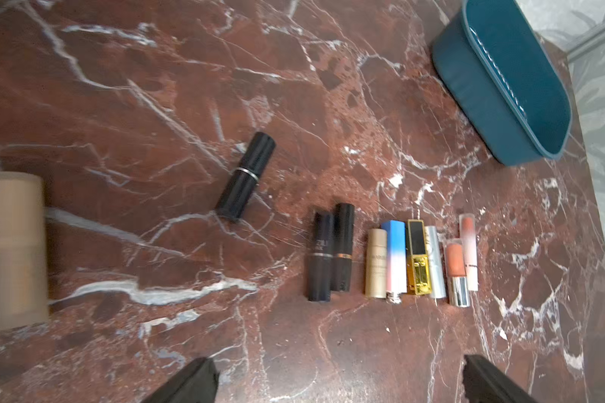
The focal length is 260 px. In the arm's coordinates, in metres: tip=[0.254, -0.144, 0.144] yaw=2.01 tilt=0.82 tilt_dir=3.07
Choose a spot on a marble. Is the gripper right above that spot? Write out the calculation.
Marble: pixel (125, 95)
Where the gripper would land: (262, 324)
Gap right in the picture ≈ -0.114 m
Gap up in the picture ≈ 0.163 m
Picture right, in the arm's axes = (cos(yaw), sin(yaw)) = (cos(2.01), sin(2.01)) = (-0.425, 0.905)
Picture up, in the arm's axes = (-sin(yaw), cos(yaw)) = (-0.905, -0.425)
Move = gap right * picture right + gap up * picture up = -0.114 * (-0.425, 0.905) + 0.163 * (-0.905, -0.425) = (-0.099, -0.172) m
Target = tip + move = (0.254, -0.144) + (-0.099, -0.172) = (0.155, -0.316) m
Length of the move = sqrt((-0.099)^2 + (-0.172)^2) = 0.198 m
Lined up (within 0.02 m)? 0.198 >= 0.02, so no
